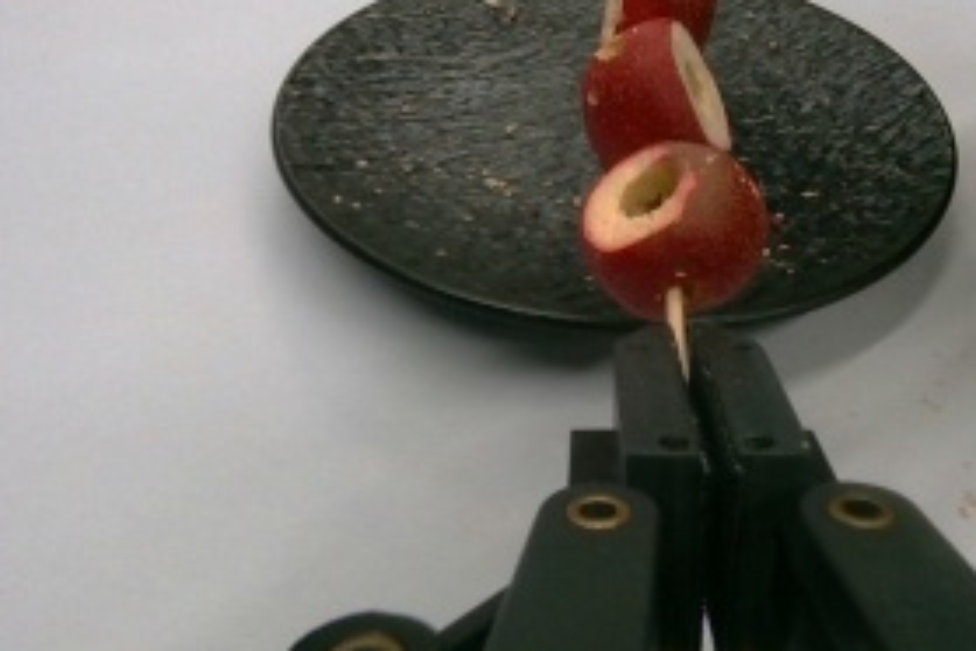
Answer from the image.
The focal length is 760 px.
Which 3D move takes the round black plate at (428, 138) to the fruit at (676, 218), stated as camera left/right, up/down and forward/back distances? right by 2.5 inches, down by 1.8 inches and back by 5.0 inches
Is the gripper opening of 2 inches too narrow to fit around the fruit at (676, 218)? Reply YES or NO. NO
